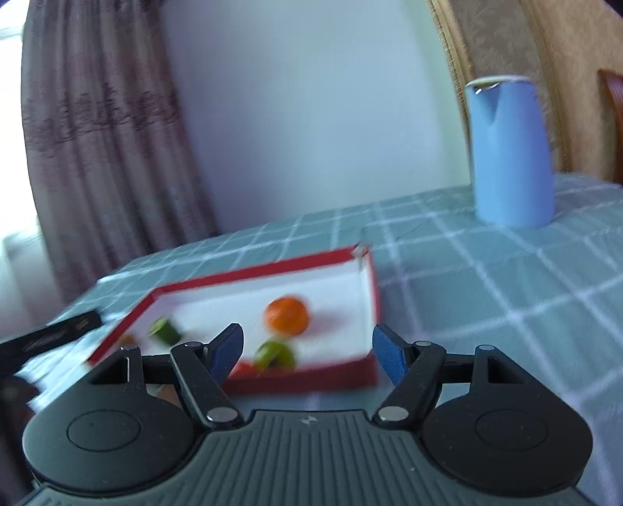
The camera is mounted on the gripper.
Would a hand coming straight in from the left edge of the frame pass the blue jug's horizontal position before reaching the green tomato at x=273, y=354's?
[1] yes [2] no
2

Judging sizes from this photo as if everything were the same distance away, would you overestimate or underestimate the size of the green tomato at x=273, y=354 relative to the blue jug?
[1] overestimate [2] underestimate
1

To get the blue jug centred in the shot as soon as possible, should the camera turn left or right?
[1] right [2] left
1

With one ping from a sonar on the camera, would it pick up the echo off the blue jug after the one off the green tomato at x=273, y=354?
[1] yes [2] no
1

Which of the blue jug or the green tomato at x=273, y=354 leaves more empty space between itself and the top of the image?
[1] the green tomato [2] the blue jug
1

